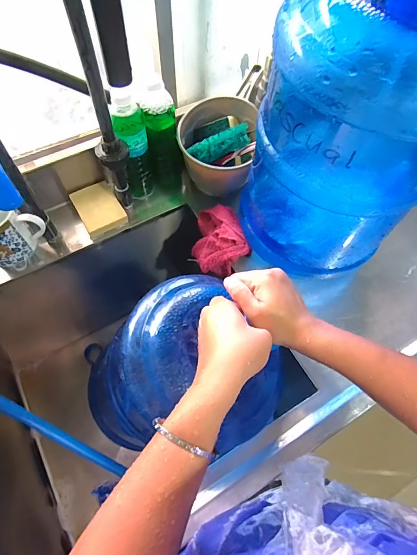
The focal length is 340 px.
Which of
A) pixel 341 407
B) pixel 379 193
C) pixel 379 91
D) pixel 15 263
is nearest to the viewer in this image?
pixel 379 91

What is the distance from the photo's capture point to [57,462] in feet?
2.52

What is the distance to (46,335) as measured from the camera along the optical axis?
3.035ft

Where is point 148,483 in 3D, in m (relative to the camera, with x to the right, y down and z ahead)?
(-0.045, 0.156, 0.256)

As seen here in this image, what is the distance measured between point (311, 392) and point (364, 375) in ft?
0.67

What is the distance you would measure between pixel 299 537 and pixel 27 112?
0.75 meters

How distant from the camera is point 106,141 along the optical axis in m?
0.52

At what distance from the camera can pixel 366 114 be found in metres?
0.32

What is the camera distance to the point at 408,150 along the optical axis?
34.6 cm

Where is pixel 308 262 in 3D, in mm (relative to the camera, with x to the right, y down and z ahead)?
(165, -25, 561)

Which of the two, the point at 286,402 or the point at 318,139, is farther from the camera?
the point at 286,402

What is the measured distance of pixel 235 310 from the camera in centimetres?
34.1

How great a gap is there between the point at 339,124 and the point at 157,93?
1.108 feet

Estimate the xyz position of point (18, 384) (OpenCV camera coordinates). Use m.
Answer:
(-0.470, 0.265, 0.843)

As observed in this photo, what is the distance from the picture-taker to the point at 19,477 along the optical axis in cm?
68.4

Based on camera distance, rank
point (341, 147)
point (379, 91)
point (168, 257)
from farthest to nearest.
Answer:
point (168, 257), point (341, 147), point (379, 91)

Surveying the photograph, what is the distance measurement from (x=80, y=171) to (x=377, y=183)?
542mm

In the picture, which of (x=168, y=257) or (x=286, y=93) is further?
(x=168, y=257)

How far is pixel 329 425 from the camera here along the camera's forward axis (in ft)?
1.65

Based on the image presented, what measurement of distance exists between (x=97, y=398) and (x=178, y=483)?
0.45 m

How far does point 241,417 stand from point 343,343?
8.20 inches

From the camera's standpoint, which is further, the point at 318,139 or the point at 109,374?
the point at 109,374

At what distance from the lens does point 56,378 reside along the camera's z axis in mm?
918
